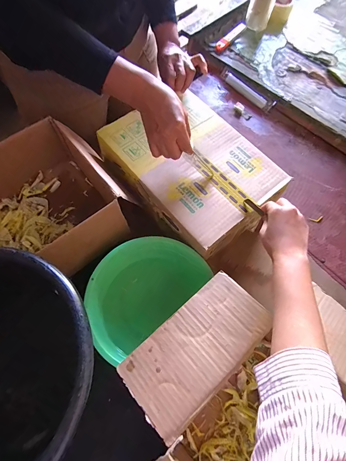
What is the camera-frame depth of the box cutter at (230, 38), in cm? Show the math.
Opposite edges: (215, 51), (245, 24)
True span across the line of sight ≈ 12.9 cm
Span in pixels = √((245 - 215)² + (51 - 24)²) = 40 px
Focal length ≈ 270 px
Distance from the camera = focal length · true span / span in pixels = 270 · 12.9 / 40 = 87.1 cm
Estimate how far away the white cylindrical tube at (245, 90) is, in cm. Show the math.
Opposite edges: (221, 74), (272, 107)
True span across the line of sight ≈ 18.0 cm
Span in pixels = √((272 - 221)² + (107 - 74)²) = 61 px
Distance from the camera = focal length · true span / span in pixels = 270 · 18.0 / 61 = 79.7 cm
